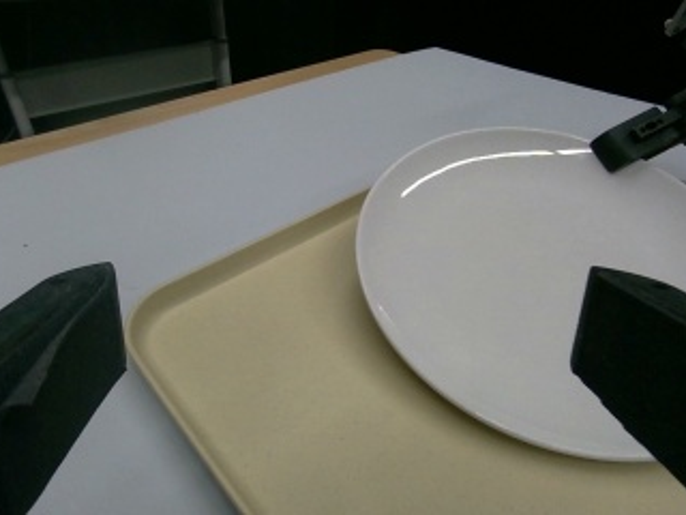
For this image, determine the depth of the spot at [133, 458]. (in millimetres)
approx. 184 millimetres
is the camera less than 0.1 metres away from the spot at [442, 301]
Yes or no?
no
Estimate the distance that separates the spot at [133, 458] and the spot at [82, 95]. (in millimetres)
approx. 1704 millimetres
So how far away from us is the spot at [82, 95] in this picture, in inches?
approx. 60 inches
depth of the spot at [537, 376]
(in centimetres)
approx. 23 centimetres
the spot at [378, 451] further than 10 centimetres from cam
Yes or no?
yes
